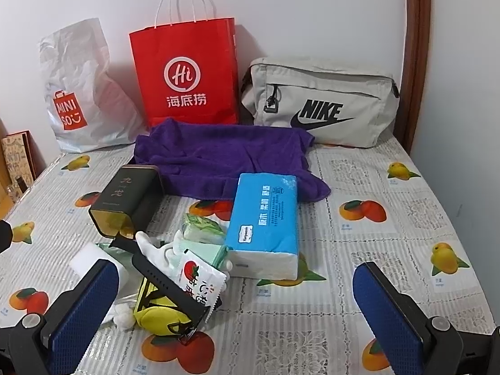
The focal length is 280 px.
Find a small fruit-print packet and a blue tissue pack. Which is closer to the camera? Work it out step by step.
Small fruit-print packet: pixel (199, 280), depth ≈ 28.4 cm
Blue tissue pack: pixel (261, 241), depth ≈ 31.8 cm
Comparison: 28.4 < 31.8
Answer: small fruit-print packet
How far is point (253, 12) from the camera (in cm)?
60.2
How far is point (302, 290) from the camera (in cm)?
31.8
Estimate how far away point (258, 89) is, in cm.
60.9
